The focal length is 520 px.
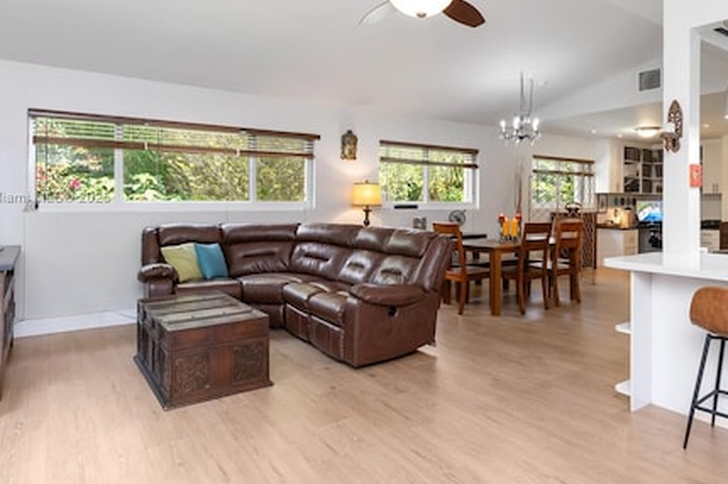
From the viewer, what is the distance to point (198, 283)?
4992mm

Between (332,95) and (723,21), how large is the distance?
14.0ft

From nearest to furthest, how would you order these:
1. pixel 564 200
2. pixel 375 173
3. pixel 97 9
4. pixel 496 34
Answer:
pixel 97 9 → pixel 496 34 → pixel 375 173 → pixel 564 200

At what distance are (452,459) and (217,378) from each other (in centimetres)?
162

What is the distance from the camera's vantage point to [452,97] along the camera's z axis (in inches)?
256

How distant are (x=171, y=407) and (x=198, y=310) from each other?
2.31ft

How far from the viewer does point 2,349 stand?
3510 mm

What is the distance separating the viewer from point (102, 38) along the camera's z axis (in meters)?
4.55

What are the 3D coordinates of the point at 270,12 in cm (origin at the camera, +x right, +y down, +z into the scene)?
(-77, -193, 432)

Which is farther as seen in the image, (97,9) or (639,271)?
(97,9)

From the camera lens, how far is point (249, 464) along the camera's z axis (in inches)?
102

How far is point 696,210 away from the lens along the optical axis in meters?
3.02

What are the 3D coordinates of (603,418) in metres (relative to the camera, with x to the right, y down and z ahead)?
(1.36, 1.00, 2.86)

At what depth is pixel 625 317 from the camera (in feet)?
16.5

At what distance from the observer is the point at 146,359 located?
3.97m

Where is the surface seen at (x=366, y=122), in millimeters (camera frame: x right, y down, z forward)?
(56, -1586, 6756)

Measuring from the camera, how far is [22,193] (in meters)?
5.03

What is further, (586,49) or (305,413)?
(586,49)

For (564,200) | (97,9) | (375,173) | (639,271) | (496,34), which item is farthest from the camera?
(564,200)

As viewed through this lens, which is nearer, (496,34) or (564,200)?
(496,34)

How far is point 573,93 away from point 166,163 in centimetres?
526

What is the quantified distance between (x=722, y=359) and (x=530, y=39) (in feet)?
12.4

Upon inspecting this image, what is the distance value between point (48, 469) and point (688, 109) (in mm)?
3914
